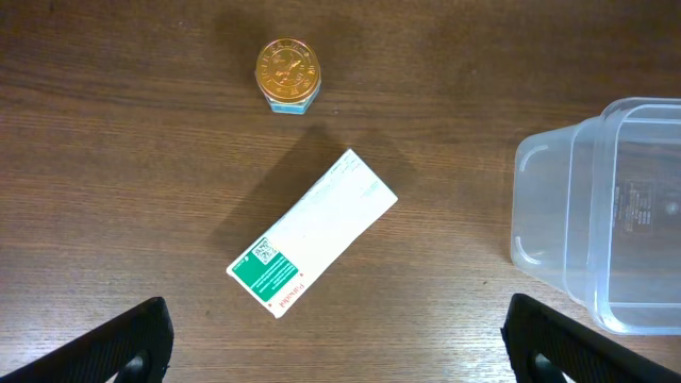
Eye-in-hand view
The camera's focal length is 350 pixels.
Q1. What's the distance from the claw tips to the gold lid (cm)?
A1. 16.5

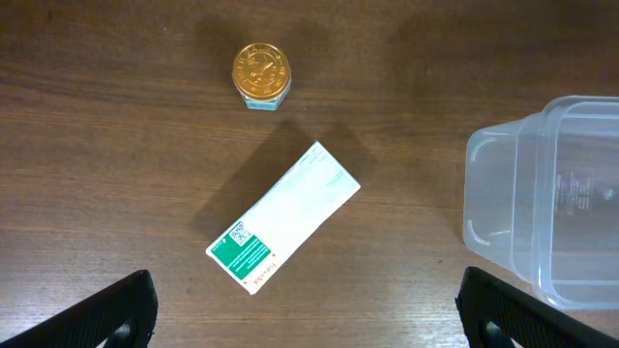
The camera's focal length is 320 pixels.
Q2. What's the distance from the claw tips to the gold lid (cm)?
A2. 16.6

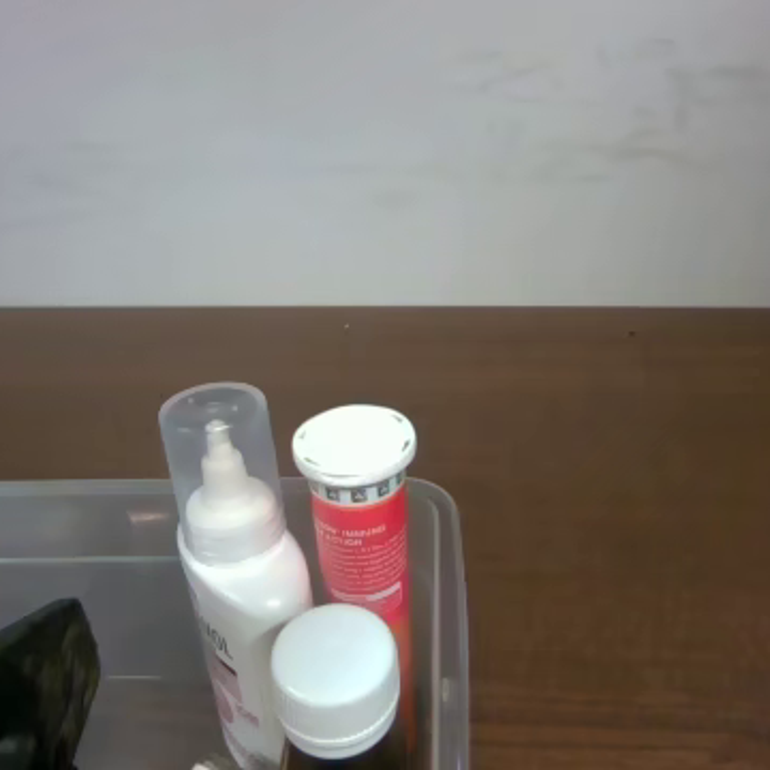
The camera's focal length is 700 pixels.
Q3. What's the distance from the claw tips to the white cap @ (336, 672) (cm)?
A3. 7.4

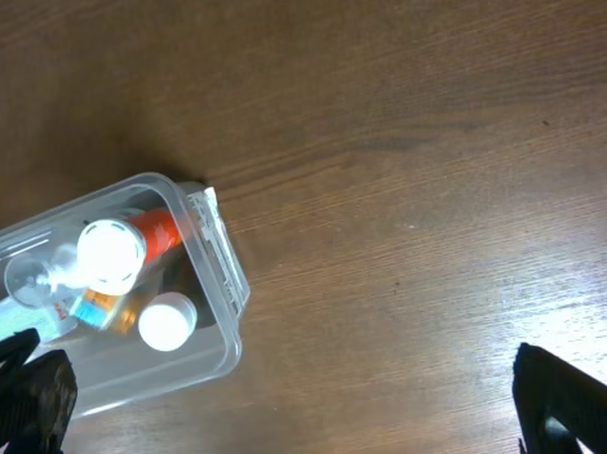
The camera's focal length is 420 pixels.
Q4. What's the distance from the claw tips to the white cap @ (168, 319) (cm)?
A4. 15.9

